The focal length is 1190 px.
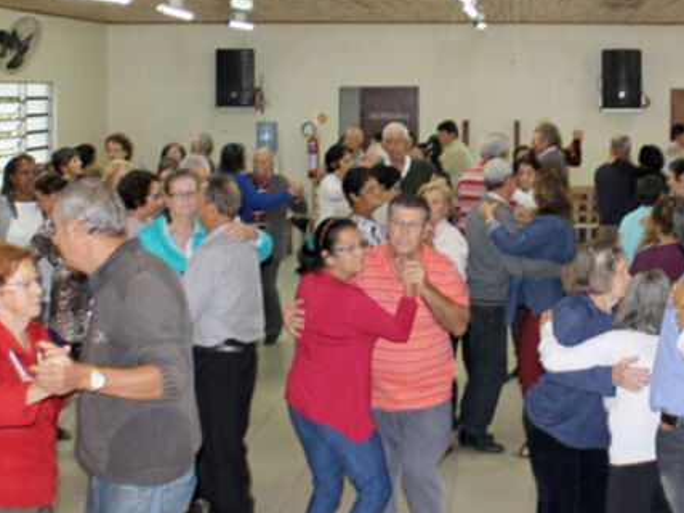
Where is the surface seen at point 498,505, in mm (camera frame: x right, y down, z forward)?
(801, 1259, 6070)

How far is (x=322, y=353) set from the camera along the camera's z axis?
14.9ft

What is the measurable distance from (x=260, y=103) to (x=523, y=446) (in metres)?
10.5

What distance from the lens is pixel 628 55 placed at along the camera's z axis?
51.8ft

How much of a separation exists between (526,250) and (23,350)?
10.8 ft

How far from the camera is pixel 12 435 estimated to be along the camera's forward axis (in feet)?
11.3

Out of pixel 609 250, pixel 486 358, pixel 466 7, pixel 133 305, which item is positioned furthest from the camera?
pixel 466 7

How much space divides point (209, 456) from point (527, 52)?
1178 cm

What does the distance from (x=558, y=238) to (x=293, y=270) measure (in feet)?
26.3

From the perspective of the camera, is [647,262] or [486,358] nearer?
[647,262]

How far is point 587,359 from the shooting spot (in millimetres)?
3981

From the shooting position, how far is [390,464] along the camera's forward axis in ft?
16.3

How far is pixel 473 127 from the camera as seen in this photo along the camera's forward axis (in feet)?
54.5

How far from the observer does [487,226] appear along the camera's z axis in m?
6.39

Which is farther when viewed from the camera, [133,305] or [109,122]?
[109,122]

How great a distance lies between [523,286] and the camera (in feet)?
22.2

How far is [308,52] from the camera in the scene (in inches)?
655

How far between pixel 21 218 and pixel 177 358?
460 cm

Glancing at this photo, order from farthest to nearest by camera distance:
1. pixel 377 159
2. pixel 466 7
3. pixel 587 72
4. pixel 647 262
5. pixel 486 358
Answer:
1. pixel 587 72
2. pixel 466 7
3. pixel 377 159
4. pixel 486 358
5. pixel 647 262

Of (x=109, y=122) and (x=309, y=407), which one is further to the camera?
(x=109, y=122)

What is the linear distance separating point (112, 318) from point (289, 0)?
9689 millimetres

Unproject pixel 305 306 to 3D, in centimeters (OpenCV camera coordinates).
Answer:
(-14, 19, 457)

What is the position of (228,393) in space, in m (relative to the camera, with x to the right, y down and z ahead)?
(-0.50, 0.61, 5.43)
